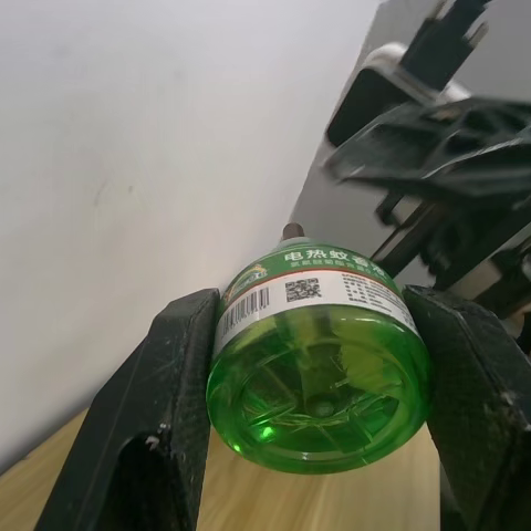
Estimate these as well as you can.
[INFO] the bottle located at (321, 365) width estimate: 1.5 inches
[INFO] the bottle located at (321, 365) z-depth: 3.0 inches
